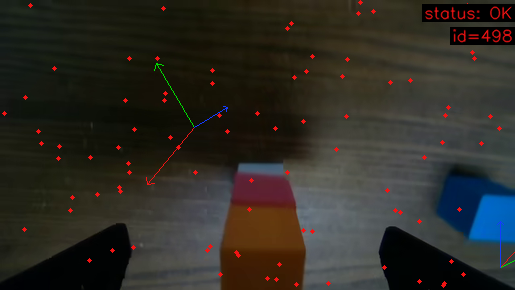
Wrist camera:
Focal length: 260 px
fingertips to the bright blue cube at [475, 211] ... 4.7 inches
